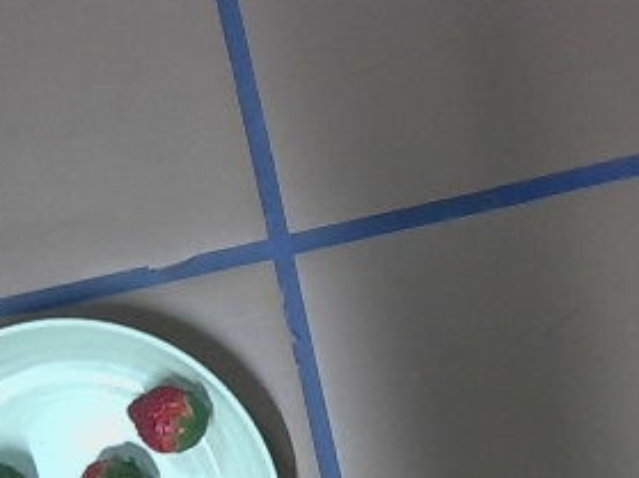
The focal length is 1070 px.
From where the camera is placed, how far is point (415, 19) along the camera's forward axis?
1.639 ft

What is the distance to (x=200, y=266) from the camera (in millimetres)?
509

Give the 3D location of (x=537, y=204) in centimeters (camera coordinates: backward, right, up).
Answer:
(-50.3, 10.2, 1.6)

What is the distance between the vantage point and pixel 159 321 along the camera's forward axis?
51.2 cm

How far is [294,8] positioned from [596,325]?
0.204 m

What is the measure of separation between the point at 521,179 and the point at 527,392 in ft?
0.333

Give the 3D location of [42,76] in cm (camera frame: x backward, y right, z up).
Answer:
(-50.6, -12.7, 7.4)

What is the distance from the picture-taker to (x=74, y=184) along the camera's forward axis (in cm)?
50.9

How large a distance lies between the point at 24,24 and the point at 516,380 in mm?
282

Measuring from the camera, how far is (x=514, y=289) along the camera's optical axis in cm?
50.6

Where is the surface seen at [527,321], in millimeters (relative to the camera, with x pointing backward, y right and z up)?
(-506, 99, -39)

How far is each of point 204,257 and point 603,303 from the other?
190 millimetres

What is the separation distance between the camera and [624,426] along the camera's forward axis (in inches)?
20.02

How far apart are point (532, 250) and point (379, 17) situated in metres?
0.129

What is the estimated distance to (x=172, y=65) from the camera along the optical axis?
1.653ft

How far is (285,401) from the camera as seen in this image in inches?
20.17

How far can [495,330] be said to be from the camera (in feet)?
1.664

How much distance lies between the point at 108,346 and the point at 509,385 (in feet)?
0.625
